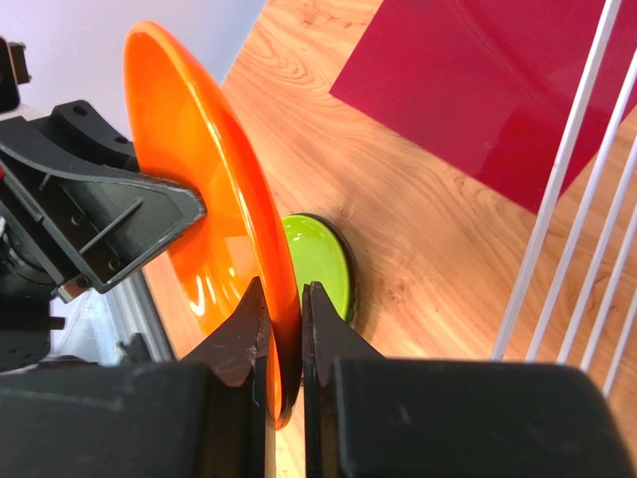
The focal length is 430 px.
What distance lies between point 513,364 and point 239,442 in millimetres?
35

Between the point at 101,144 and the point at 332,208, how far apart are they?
23.3 cm

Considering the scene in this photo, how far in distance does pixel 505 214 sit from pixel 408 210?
0.077 m

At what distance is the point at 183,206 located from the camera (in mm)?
191

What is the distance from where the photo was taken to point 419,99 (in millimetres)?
369

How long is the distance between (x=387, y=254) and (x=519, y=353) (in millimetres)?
124

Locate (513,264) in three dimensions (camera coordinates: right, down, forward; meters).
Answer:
(0.131, 0.017, 0.294)

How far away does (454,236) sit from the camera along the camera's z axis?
0.326 metres

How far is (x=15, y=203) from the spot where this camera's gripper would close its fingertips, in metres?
0.162

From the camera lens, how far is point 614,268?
255 millimetres

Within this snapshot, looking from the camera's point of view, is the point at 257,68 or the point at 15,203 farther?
the point at 257,68

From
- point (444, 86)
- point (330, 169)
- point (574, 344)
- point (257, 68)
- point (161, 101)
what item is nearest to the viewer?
point (161, 101)

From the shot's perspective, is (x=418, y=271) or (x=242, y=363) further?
(x=418, y=271)

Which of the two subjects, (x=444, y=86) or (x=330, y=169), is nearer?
(x=444, y=86)

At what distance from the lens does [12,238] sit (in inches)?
9.20

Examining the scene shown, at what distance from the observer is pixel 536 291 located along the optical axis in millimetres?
282

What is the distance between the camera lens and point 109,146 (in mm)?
219

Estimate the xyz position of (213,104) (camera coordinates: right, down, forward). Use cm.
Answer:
(-2.7, -3.5, 11.0)

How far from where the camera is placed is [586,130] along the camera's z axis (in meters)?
0.281

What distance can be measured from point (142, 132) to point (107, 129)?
0.179ft

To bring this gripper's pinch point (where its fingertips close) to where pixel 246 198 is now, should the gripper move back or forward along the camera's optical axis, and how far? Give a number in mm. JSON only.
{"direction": "back", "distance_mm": 44}

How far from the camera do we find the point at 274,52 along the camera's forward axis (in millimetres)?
528

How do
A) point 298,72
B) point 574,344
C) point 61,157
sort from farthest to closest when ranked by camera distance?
1. point 298,72
2. point 574,344
3. point 61,157

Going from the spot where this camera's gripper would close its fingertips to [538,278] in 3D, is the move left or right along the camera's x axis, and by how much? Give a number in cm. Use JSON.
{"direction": "right", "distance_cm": 15.1}

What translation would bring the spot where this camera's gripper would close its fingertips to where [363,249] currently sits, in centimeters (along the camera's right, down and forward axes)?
(4.8, -0.7, 22.9)

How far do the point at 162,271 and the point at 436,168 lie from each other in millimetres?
420

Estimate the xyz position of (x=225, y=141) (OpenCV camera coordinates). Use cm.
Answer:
(-2.4, -2.5, 10.7)
